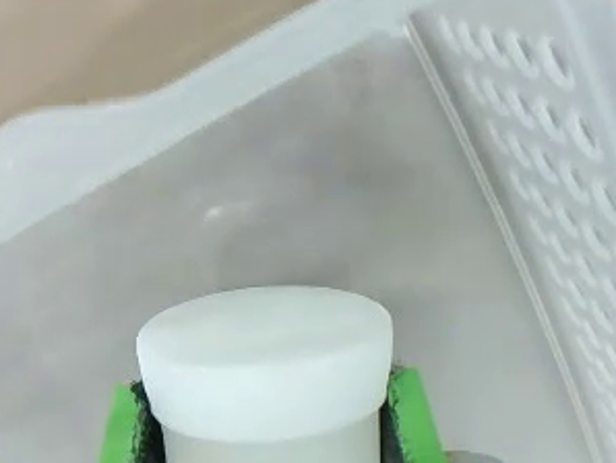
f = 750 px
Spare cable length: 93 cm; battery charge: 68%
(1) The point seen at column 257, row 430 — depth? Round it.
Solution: 0.13 m from the camera.
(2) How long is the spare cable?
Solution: The spare cable is 93 cm long.
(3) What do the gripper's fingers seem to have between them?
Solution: A white object with a rounded, lid-like top is between them.
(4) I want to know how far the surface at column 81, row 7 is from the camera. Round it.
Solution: About 0.14 m.
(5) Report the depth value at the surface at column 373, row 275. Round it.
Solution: 0.18 m, roughly.
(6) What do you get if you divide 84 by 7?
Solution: 12
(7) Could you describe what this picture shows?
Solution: A white, round-topped object sits between two green-and-black gripper fingers, above a smooth greyish surface in a pale plastic container with a perforated side.
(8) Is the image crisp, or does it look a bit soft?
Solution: It looks rather soft and slightly blurry.
